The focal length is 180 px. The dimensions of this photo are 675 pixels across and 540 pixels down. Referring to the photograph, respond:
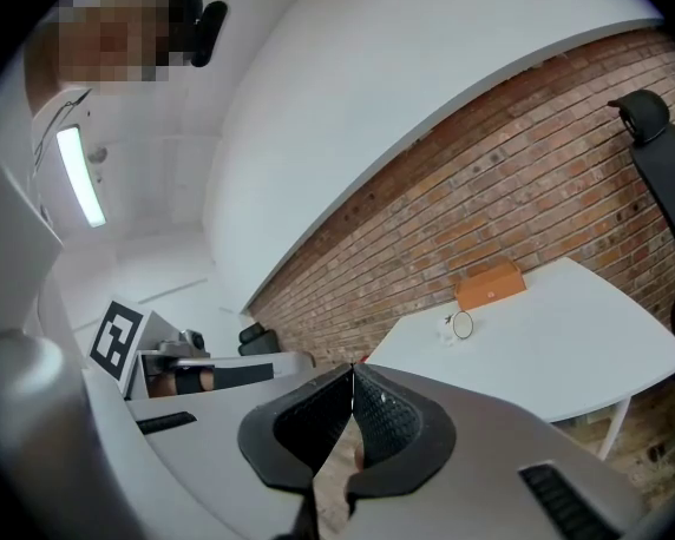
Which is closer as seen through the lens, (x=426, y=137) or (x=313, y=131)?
(x=426, y=137)

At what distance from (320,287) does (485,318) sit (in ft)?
3.38

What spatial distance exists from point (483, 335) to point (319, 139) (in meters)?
1.04

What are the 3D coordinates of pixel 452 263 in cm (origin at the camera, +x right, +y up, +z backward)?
(49.0, 3.1, -67.4)

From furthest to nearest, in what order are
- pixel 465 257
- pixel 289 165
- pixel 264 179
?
pixel 264 179, pixel 289 165, pixel 465 257

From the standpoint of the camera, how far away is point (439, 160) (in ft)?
1.96

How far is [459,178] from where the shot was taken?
0.57 m

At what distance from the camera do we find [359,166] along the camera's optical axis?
27.32 inches

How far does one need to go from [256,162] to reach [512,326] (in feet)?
5.50

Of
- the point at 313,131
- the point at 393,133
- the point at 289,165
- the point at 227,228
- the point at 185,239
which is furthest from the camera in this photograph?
the point at 185,239

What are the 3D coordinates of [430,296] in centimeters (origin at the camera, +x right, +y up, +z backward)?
(43.9, -12.5, -77.5)

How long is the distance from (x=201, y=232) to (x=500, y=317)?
3905 mm

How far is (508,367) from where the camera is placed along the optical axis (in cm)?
23.5

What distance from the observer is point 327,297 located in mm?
1270

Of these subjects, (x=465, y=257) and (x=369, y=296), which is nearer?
(x=465, y=257)

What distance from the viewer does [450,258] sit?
0.68m

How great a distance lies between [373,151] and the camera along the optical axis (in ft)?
2.08

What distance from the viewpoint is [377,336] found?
105.7cm

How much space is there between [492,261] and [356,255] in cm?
66.8

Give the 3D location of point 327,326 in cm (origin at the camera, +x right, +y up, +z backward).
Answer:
(-8.2, -44.0, -136.0)

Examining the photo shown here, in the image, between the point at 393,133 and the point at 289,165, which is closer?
the point at 393,133

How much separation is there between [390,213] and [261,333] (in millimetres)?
2020

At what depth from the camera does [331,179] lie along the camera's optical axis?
807mm
